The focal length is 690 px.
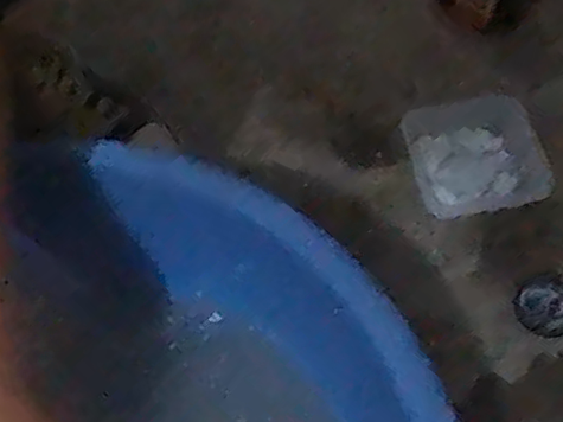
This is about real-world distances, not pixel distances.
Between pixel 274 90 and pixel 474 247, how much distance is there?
0.194 metres

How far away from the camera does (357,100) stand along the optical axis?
0.535 m

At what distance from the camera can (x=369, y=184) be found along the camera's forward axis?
508 mm

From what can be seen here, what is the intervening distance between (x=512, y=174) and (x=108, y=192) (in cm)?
28.1

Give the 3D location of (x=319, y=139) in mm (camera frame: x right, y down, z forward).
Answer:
(29, -54, 527)

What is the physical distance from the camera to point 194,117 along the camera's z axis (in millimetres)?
532

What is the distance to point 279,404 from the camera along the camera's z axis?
1.257 feet

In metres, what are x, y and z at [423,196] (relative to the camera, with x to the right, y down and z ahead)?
(0.101, -0.011, 0.494)

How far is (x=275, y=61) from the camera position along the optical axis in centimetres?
54.5

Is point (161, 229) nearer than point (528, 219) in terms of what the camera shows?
Yes

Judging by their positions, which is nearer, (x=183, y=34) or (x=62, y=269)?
(x=62, y=269)

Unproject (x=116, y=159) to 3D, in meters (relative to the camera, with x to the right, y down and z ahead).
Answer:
(-0.084, -0.026, 0.350)

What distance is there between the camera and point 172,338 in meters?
0.401

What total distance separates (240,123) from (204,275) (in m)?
0.197

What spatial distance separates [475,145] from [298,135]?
131 mm

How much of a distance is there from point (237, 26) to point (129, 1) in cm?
8.3

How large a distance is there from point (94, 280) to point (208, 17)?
23.3cm

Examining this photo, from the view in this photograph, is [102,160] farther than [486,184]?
No

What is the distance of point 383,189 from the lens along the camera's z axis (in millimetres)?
504

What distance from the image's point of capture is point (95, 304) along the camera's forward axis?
1.327ft

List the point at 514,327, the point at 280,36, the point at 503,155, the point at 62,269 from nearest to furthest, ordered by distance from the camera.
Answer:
1. the point at 62,269
2. the point at 514,327
3. the point at 503,155
4. the point at 280,36

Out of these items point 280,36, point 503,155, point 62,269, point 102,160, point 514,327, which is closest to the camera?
point 102,160

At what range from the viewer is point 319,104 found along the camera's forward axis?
53.8cm
